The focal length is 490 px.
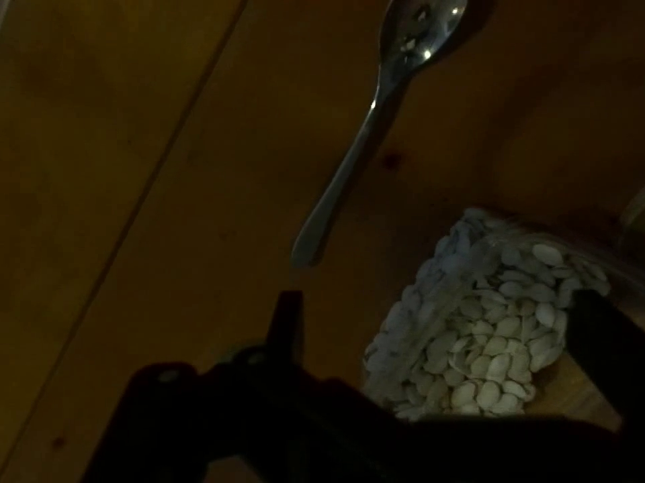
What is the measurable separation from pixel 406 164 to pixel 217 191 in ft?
0.343

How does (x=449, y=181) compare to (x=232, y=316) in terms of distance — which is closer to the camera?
(x=449, y=181)

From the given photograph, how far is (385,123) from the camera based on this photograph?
0.849 ft

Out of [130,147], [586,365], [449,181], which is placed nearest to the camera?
[586,365]

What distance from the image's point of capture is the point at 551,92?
261mm

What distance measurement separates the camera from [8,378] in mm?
312

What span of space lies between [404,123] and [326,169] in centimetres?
4.8

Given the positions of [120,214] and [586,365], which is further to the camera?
[120,214]

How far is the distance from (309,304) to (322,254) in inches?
1.51

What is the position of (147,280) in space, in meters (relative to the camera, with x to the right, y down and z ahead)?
(-0.100, 0.023, 0.289)

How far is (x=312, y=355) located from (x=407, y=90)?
0.187m

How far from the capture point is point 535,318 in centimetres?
29.6

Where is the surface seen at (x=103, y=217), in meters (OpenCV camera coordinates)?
(-0.115, -0.013, 0.265)

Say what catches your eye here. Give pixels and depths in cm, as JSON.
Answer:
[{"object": "spoon", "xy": [356, 143], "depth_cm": 26.2}, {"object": "white seeds", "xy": [492, 349], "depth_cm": 30.7}]

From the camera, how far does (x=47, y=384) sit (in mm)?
318

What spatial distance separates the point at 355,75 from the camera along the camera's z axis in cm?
24.4

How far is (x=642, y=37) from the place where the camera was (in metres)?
0.252

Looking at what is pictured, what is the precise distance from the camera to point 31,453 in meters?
0.347
